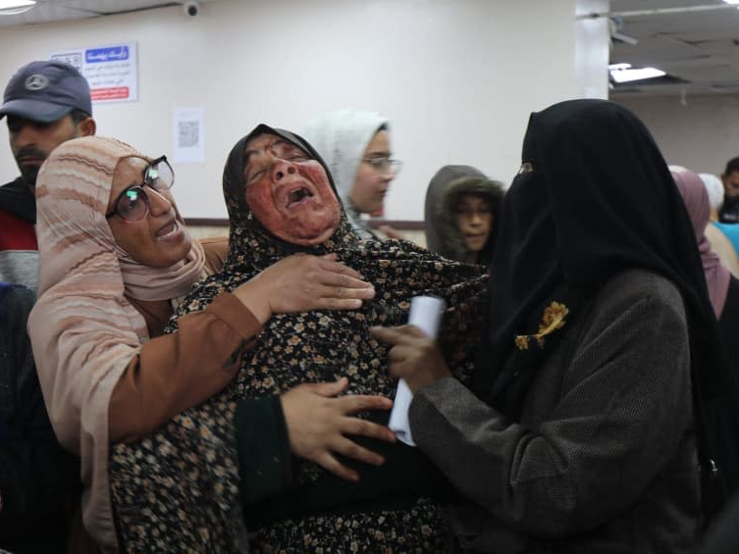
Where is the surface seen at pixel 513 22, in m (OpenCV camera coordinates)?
(0.80, -1.41, 4.85)

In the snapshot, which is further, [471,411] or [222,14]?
[222,14]

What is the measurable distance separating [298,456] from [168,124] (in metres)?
4.88

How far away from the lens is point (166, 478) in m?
1.45

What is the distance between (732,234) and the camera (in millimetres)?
3957

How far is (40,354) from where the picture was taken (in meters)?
1.56

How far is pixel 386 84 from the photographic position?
5.25 meters

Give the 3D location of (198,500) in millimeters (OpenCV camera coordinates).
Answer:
(-284, 372, 1452)

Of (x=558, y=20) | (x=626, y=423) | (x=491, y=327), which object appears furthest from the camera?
(x=558, y=20)

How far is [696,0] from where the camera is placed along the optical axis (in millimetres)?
6519

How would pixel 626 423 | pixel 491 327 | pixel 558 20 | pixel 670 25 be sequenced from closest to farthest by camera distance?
pixel 626 423, pixel 491 327, pixel 558 20, pixel 670 25

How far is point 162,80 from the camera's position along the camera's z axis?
6003 mm

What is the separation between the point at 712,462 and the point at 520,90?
12.2ft

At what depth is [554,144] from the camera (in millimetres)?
1409

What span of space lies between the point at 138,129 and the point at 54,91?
3.57 metres

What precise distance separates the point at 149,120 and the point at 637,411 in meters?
5.34

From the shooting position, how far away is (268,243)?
1663 millimetres

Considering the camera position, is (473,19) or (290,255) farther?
(473,19)

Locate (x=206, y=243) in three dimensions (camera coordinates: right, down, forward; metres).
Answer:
(-0.41, -0.08, 2.18)

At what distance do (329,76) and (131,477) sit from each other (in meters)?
4.28

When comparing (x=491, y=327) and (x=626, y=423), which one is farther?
(x=491, y=327)

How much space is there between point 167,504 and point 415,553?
432 millimetres

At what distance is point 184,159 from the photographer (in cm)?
594
